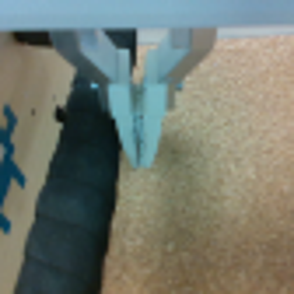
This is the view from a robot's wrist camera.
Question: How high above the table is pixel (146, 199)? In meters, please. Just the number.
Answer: 0.000

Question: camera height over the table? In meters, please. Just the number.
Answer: 0.282

